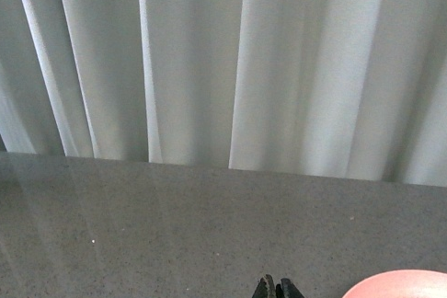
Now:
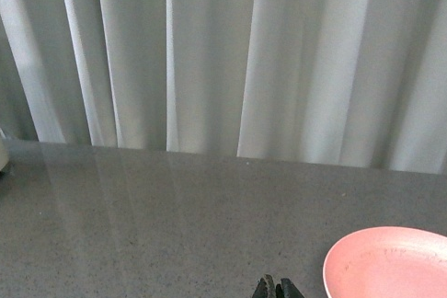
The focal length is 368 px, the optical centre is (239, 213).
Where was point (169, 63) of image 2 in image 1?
[146, 64]
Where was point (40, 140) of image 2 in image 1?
[8, 150]
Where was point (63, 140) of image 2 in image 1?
[33, 150]
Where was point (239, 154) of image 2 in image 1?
[231, 166]
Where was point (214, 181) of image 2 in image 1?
[201, 201]
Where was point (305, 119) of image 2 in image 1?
[307, 126]
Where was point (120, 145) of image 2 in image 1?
[96, 156]
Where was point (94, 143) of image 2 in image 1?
[67, 154]
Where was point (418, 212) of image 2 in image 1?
[441, 241]
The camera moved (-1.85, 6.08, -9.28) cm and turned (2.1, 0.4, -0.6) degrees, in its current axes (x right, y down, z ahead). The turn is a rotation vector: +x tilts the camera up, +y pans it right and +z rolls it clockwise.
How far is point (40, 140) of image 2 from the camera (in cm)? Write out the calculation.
Same point in image 1: (8, 150)
Lens distortion: small
With the camera's turn undone = (8, 150) rotated by (-2.1, -0.4, 0.6) degrees = (6, 161)
Shift in x = 6 - 40 = -34 px
Pixels from centre = 6 - 239 = -233 px
Depth = (focal length × move right - pixels from centre × move ahead) / shift = (368 × (-1.85) - (-233) × (-9.28)) / (-34) = (-680.8 - 2162.24) / (-34) = -2843.04 / (-34) = 83.6 cm
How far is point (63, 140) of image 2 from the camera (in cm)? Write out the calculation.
Same point in image 1: (33, 150)
Lens distortion: small
With the camera's turn undone = (33, 150) rotated by (-2.1, -0.4, 0.6) degrees = (31, 161)
Shift in x = 31 - 63 = -32 px
Pixels from centre = 31 - 239 = -208 px
Depth = (focal length × move right - pixels from centre × move ahead) / shift = (368 × (-1.85) - (-208) × (-9.28)) / (-32) = (-680.8 - 1930.24) / (-32) = -2611.04 / (-32) = 81.6 cm
